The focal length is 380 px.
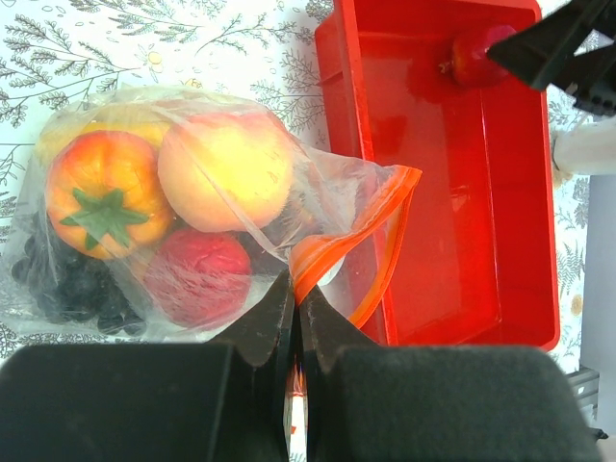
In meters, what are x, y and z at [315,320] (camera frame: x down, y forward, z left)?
(0.021, 0.093, -0.004)

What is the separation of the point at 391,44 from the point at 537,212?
280 millimetres

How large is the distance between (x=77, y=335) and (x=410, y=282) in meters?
0.355

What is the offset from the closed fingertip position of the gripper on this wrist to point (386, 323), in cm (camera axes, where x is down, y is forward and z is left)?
(6.6, 20.5, -8.2)

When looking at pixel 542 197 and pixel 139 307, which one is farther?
pixel 542 197

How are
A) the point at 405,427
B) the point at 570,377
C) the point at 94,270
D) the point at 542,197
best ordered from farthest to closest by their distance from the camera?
1. the point at 570,377
2. the point at 542,197
3. the point at 94,270
4. the point at 405,427

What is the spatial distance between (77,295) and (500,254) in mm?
515

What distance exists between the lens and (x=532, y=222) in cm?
48.7

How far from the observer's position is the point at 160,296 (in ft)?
0.821

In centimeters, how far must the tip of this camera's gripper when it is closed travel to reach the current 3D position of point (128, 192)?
13.7

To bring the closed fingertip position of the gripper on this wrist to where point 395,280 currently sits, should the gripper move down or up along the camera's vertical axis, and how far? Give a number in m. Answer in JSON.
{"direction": "down", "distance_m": 0.037}

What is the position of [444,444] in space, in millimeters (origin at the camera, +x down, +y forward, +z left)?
(16, 28, -11)

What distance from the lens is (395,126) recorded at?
0.439 m

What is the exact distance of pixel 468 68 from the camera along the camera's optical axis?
43.6 cm

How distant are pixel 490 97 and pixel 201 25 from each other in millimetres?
379

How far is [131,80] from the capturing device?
0.309m

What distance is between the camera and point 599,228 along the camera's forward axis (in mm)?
688

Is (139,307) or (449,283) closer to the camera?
(139,307)

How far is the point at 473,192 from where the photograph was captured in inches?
20.09

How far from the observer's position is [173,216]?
0.773 feet

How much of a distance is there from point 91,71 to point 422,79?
1.167ft

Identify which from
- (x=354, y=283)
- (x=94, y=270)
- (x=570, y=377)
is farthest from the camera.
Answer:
(x=570, y=377)

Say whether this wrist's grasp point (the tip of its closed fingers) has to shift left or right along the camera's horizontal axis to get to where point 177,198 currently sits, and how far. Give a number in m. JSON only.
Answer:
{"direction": "left", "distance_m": 0.074}

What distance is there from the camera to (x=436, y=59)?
463mm

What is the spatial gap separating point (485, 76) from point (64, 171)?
1.442 feet

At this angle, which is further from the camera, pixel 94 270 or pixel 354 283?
pixel 354 283

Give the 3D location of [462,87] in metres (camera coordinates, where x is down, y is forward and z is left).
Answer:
(-0.192, 0.488, -0.211)
